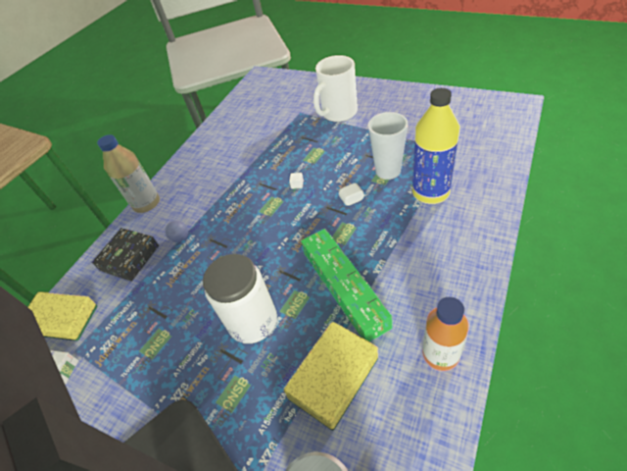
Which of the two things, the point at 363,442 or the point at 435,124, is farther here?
the point at 435,124

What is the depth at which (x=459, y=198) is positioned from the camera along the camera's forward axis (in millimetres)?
738

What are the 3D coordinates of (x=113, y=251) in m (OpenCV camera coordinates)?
(-0.350, 0.028, 0.735)

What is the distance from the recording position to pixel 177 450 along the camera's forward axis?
52.7 centimetres

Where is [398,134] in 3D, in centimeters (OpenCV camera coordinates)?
(14.2, -16.8, 70.5)

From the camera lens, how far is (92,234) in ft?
5.75

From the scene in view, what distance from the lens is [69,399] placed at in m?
0.44

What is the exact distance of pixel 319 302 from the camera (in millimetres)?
644

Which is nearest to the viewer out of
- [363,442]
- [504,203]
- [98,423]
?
[363,442]

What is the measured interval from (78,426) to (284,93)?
33.99 inches

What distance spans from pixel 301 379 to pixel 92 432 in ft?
0.82

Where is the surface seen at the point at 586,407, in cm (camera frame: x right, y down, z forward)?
(70.3, 44.3, 108.3)

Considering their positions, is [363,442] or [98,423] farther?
[98,423]

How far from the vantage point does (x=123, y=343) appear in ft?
2.12

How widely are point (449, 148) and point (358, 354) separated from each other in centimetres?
34.1

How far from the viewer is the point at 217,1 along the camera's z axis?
169.2cm

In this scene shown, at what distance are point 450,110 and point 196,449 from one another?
579 millimetres

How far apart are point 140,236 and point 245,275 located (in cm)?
30.9

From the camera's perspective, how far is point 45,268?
1665mm

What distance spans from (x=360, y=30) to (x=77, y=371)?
2476 mm

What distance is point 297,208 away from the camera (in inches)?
30.59

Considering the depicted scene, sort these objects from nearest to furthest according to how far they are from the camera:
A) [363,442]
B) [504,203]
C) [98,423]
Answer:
[363,442] < [98,423] < [504,203]
